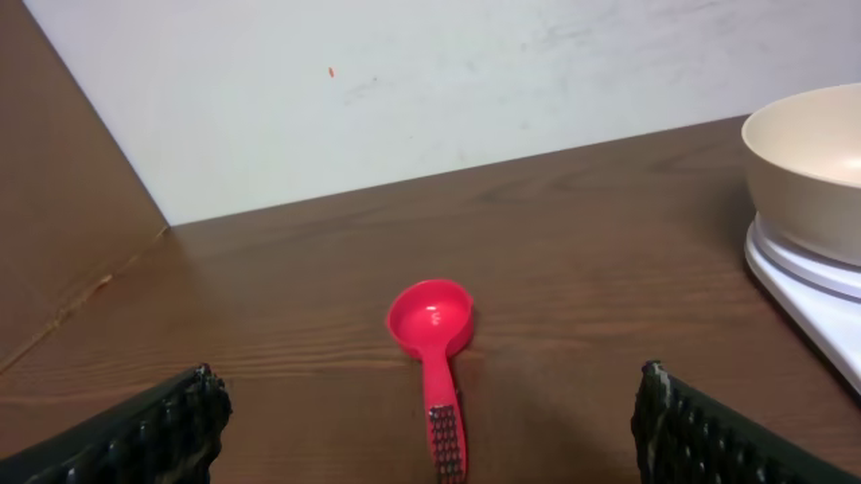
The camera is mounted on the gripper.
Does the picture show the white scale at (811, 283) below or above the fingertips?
above
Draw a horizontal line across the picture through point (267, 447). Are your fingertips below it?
no
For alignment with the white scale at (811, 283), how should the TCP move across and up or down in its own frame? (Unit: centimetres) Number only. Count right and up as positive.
23.4, -6.9
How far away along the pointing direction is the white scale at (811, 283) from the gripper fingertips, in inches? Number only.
6.3
